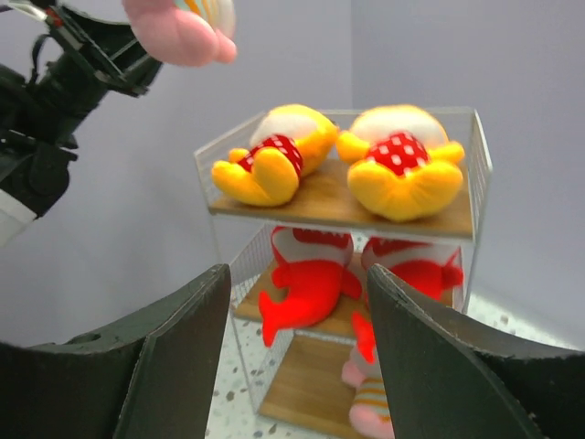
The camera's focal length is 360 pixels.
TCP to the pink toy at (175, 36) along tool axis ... 23.2 centimeters
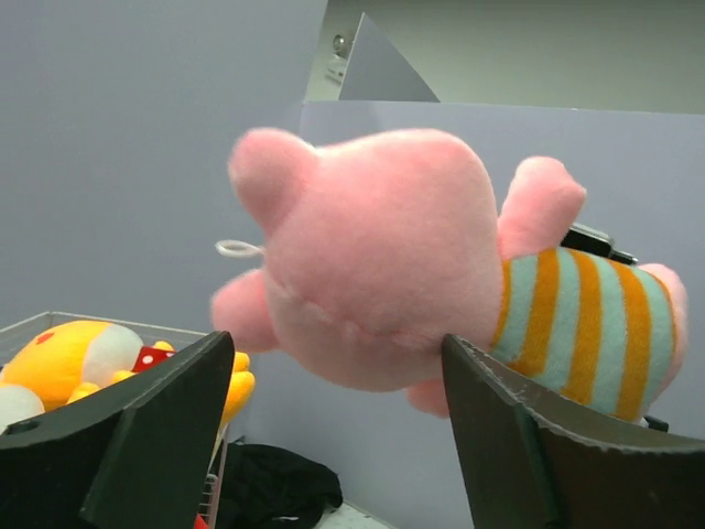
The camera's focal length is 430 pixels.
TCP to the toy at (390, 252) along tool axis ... 1.0 centimeters
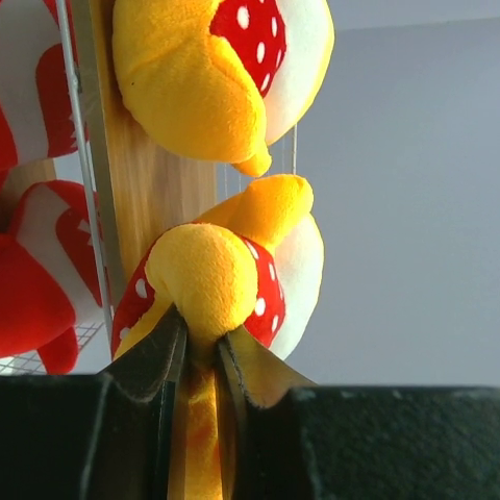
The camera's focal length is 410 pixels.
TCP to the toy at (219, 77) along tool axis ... 6.3 centimeters
